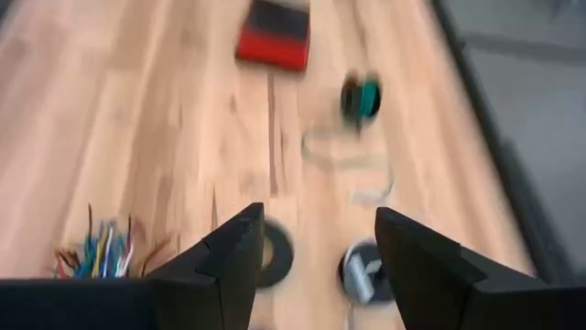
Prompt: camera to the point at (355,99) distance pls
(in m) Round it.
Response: 0.41 m

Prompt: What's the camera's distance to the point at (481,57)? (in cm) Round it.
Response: 186 cm

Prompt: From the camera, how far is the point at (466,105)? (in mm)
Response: 517 mm

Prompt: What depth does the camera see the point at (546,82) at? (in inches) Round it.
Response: 74 in

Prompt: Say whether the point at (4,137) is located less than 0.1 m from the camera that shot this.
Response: nope

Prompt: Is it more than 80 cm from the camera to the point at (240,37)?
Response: nope

